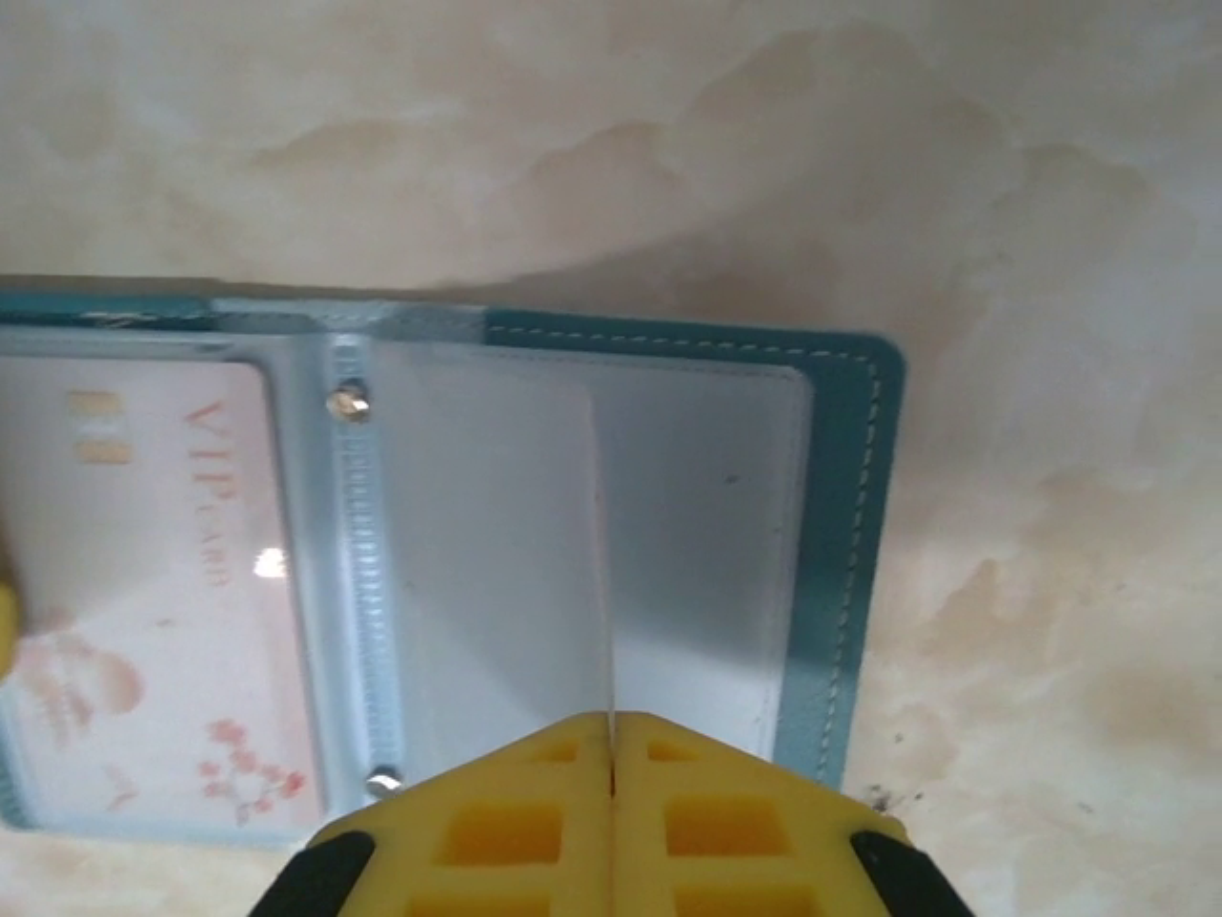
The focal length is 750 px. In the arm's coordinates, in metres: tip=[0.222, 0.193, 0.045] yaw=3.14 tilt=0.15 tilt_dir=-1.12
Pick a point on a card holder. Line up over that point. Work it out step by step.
Card holder: at (329, 545)
Going straight down, the gripper lands at: (628, 611)
Offset right in the picture ≈ -0.049 m
Offset up in the picture ≈ 0.012 m
Picture right, in the arm's axes = (cos(yaw), sin(yaw)) = (cos(3.14), sin(3.14)) = (-1.000, 0.002)
Picture up, in the arm's axes = (-sin(yaw), cos(yaw)) = (-0.002, -1.000)
Move = offset right * picture right + offset up * picture up = -0.049 * (-1.000, 0.002) + 0.012 * (-0.002, -1.000) = (0.049, -0.012) m
Goal = tip + move = (0.222, 0.193) + (0.049, -0.012) = (0.271, 0.181) m
Length of the move = sqrt(0.049^2 + (-0.012)^2) = 0.050 m
Lined up to begin with (within 0.02 m)? 0.050 >= 0.02, so no
